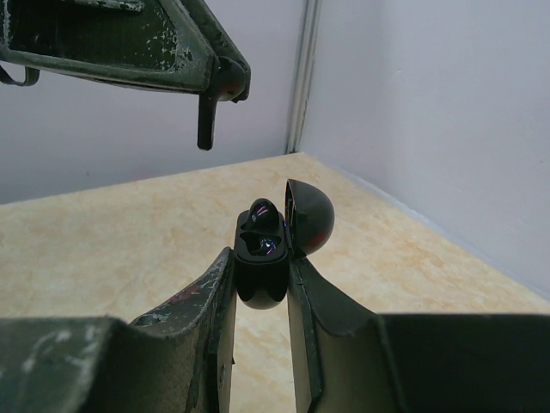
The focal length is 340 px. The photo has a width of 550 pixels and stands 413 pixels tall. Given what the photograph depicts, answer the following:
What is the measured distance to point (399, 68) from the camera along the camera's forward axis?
2.146ft

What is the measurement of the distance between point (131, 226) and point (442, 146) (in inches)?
22.32

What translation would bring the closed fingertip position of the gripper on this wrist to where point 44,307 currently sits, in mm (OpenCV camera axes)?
(-272, 97, 249)

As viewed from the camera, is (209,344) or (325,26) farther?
(325,26)

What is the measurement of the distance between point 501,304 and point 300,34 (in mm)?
697

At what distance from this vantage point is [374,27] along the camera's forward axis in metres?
0.679

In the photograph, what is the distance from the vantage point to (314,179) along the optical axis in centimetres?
77.6

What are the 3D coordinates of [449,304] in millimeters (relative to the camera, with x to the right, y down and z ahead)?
(251, 136, 481)

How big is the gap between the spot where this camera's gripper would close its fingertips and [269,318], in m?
0.298

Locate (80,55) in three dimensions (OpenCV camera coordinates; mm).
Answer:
(-72, -57, 123)

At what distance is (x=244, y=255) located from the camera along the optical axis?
12.6cm

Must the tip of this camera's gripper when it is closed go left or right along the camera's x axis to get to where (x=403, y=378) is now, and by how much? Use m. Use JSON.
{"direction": "right", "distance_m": 0.016}

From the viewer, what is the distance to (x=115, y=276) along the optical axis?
453 mm

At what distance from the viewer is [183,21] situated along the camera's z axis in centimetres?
10.6

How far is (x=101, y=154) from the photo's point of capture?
2.238 ft

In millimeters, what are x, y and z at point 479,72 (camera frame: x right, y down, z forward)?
(332, -221, 539)

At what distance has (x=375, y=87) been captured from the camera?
27.89 inches

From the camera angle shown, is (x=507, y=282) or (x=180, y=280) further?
(x=507, y=282)

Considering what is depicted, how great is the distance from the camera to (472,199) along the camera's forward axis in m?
0.593

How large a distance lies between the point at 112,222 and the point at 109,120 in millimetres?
231

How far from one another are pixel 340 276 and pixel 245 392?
22.7 cm

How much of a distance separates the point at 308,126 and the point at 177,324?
0.881m

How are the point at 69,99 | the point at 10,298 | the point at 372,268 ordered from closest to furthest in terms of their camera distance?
the point at 10,298 < the point at 372,268 < the point at 69,99

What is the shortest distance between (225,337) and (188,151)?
73.8 cm

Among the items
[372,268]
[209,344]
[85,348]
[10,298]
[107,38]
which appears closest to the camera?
[85,348]

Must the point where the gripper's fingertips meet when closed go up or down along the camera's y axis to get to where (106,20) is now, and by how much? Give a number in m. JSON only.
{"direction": "up", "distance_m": 0.086}
